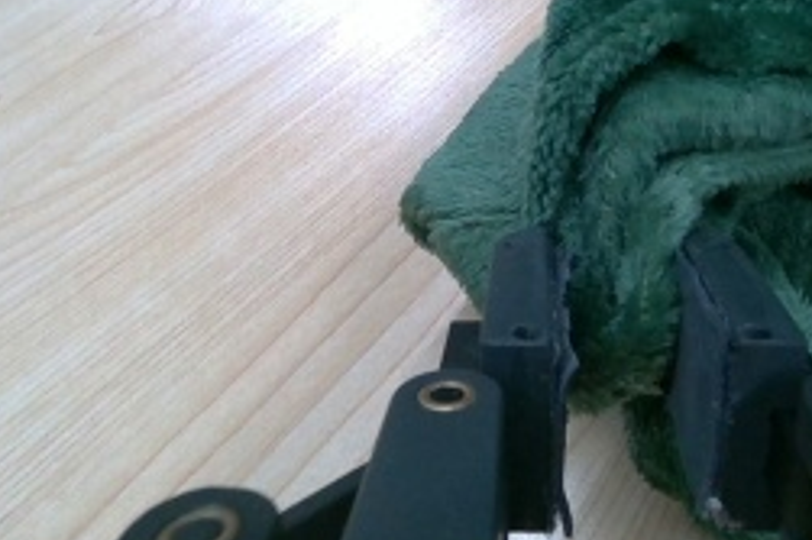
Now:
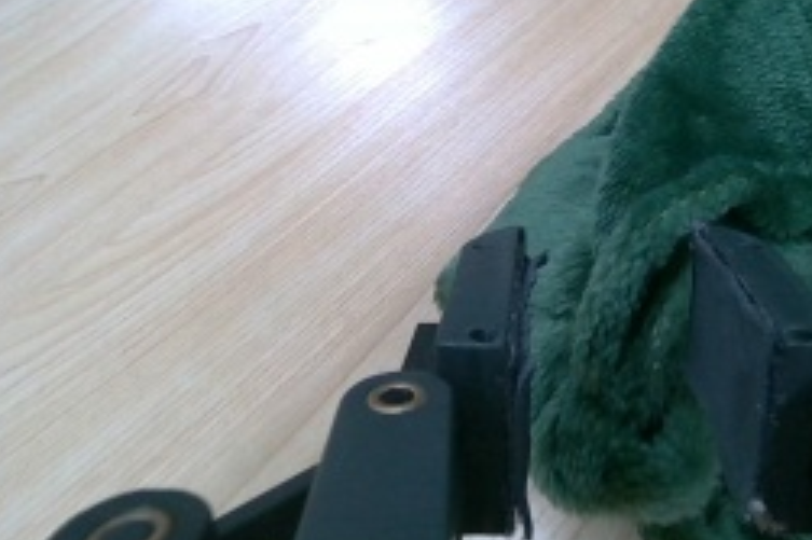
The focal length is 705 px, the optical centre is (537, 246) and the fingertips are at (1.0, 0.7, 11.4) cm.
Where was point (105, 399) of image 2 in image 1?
[56, 323]
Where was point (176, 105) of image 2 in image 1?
[140, 24]
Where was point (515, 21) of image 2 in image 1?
out of view
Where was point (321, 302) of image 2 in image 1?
[290, 221]
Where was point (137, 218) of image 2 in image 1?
[96, 138]
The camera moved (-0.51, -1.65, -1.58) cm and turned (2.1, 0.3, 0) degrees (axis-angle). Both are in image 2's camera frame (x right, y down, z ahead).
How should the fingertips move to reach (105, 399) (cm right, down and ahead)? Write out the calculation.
Same point in image 1: (56, 323)
Lens distortion: small
Without the rotation = (56, 323) rotated by (-2.1, -0.3, 0) degrees = (48, 350)
Parallax in x = 48 − 105 = -57 px
Pixels from centre = 48 − 537 = -489 px
Depth = (focal length × move right − pixels from centre × move ahead) / parallax = (705 × (-0.51) − (-489) × (-1.58)) / (-57) = (-359.55 − 772.62) / (-57) = -1132.17 / (-57) = 19.9 cm
Right of the camera ≈ -12.4 cm
Down from the camera ≈ 4.3 cm
From the fingertips = (right, down, depth) − fingertips = (-12.4, 4.3, 19.9) − (1.0, 0.7, 11.4) = (-13.4, 3.6, 8.5) cm
If I closed now, would that point be between the fingertips? no
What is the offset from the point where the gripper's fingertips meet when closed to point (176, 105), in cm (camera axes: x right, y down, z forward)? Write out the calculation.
Same point in image 1: (140, 24)
Lens distortion: small
Without the rotation = (140, 24) rotated by (-2.1, -0.3, 0) degrees = (139, 51)
Parallax in y = 51 − 105 = -54 px
Pixels from centre = 51 − 246 = -195 px
Depth = (focal length × move down − pixels from centre × move ahead) / parallax = (705 × (-1.65) − (-195) × (-1.58)) / (-54) = (-1163.25 − 308.1) / (-54) = -1471.35 / (-54) = 27.2 cm
Right of the camera ≈ -14.1 cm
Down from the camera ≈ -5.5 cm
From the fingertips = (right, down, depth) − fingertips = (-14.1, -5.5, 27.2) − (1.0, 0.7, 11.4) = (-15.1, -6.2, 15.8) cm
If I closed now, would that point be between the fingertips? no
